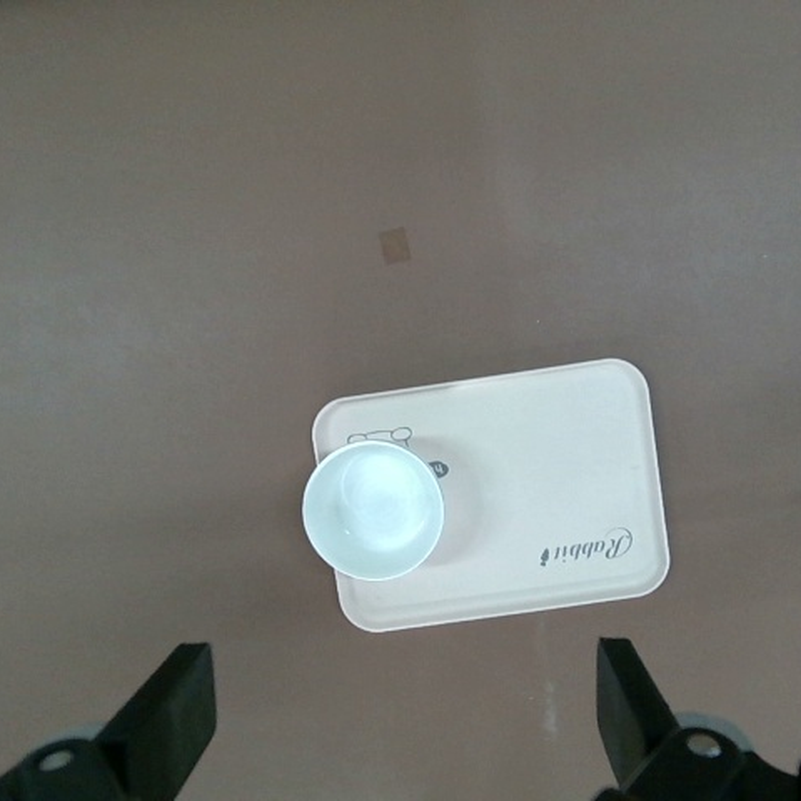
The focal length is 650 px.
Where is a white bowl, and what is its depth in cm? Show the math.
Position in the image: (371, 496)
Opposite edges: (302, 510), (443, 510)
Size in the image = 443 - 302 = 141 px
True size ≈ 11.8 cm
Distance = focal length × true size / size in the image = 650 × 11.8 / 141 = 54.4 cm
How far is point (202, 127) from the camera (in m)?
0.576
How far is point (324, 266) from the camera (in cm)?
58.2
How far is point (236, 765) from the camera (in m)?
0.615
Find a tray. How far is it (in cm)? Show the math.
Position in the image: (541, 454)
Opposite edges: (475, 380), (509, 613)
Size in the image = √((509 - 475)² + (613 - 380)²) = 235 px
True size ≈ 21.7 cm
Distance = focal length × true size / size in the image = 650 × 21.7 / 235 = 60.0 cm
